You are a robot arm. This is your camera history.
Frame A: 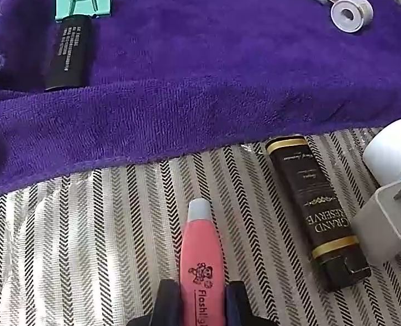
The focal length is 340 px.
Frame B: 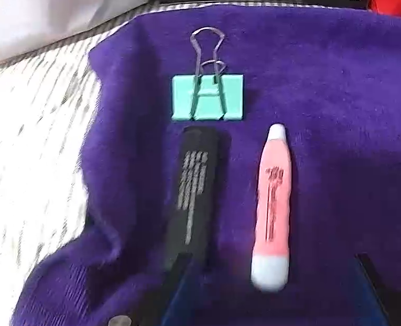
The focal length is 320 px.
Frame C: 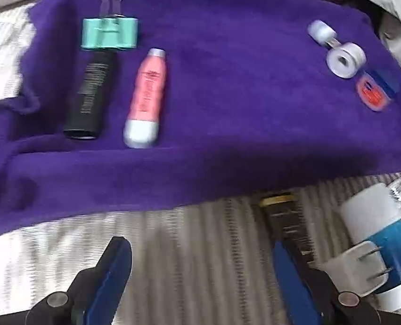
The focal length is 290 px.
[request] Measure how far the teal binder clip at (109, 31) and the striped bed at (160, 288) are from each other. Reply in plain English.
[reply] The Euclidean distance from the teal binder clip at (109, 31) to the striped bed at (160, 288) measures 19.3cm.
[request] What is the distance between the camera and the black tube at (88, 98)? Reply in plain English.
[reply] The z-distance from the camera to the black tube at (88, 98) is 17.2cm.
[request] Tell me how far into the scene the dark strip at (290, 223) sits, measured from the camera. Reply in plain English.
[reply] The dark strip at (290, 223) is at a depth of 15.4cm.
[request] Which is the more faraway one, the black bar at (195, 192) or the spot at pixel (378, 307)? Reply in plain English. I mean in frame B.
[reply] Given the black bar at (195, 192) and the spot at pixel (378, 307), the farther one from the lens is the black bar at (195, 192).
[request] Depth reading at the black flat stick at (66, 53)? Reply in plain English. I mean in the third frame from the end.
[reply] The distance from the camera to the black flat stick at (66, 53) comes out to 18.1cm.
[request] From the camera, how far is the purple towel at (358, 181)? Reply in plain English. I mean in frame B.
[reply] The purple towel at (358, 181) has a depth from the camera of 16.0cm.
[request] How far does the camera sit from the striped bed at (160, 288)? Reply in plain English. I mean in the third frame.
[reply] From where the picture was taken, the striped bed at (160, 288) is about 13.5cm away.
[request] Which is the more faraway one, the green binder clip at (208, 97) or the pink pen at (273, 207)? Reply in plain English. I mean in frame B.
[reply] Between the green binder clip at (208, 97) and the pink pen at (273, 207), the one lying at greater depth is the green binder clip.
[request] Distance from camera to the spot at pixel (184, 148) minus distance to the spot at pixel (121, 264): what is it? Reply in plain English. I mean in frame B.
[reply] How much farther the spot at pixel (184, 148) is than the spot at pixel (121, 264) from the camera: 4.5cm.
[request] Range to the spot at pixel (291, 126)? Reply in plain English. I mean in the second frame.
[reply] Relative to the camera, the spot at pixel (291, 126) sits at a depth of 18.4cm.
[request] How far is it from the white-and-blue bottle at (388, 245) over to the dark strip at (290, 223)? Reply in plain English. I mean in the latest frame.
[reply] In the real scene, the white-and-blue bottle at (388, 245) and the dark strip at (290, 223) are separated by 6.1cm, point to point.
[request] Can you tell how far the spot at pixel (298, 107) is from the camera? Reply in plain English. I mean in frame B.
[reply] The distance between the lens and the spot at pixel (298, 107) is 19.2cm.
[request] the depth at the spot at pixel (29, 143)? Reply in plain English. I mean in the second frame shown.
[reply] The spot at pixel (29, 143) has a depth from the camera of 21.0cm.
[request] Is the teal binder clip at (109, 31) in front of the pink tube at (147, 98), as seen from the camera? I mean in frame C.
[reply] No
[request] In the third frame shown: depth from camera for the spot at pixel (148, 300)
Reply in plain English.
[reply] The depth of the spot at pixel (148, 300) is 13.1cm.
